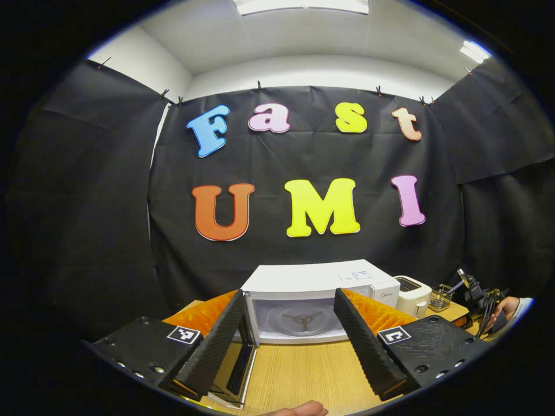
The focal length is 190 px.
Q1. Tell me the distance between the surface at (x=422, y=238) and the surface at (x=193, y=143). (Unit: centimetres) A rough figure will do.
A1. 134 centimetres

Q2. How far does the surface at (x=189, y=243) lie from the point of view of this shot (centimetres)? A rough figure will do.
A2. 79 centimetres

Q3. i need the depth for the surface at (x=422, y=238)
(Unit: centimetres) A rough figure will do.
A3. 71 centimetres

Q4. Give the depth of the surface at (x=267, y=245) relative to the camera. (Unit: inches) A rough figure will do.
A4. 31 inches

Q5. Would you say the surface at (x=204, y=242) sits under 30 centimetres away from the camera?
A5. no

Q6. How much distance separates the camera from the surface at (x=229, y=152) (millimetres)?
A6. 875 millimetres

